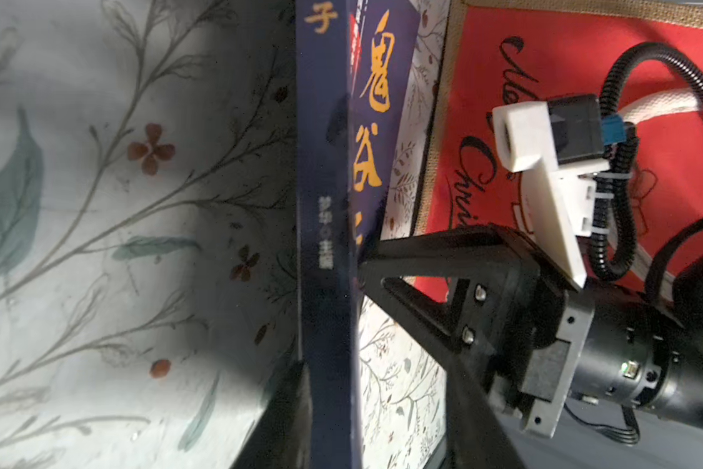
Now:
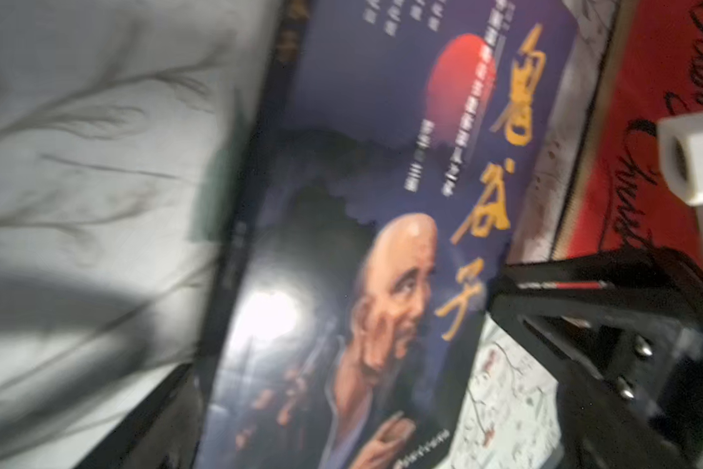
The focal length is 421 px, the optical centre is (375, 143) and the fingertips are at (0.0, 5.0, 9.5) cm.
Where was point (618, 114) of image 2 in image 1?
[452, 127]
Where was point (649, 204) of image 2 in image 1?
[480, 208]
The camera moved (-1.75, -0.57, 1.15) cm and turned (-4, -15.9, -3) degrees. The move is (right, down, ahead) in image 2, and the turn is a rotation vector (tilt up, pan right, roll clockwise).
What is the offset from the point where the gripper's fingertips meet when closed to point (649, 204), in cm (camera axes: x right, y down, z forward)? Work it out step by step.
Same point in image 1: (480, 208)
Lens distortion: small
Corrected for the turn = (480, 208) rotated by (4, 15.9, 3) degrees = (612, 193)
Parallax in x = 612 - 649 = -37 px
Pixels from centre = 612 - 375 = 237 px
Depth = (focal length · move right - pixels from centre · move ahead) / parallax = (421 · (-1.75) - 237 · 1.15) / (-37) = (-736.75 - 272.55) / (-37) = -1009.3 / (-37) = 27.3 cm
Right of the camera ≈ 17.8 cm
Down from the camera ≈ 3.7 cm
Offset = (right, down, depth) - fingertips = (17.8, 3.7, 27.3) - (0.0, 5.0, 9.5) = (17.8, -1.3, 17.8) cm
Between the fingers? no
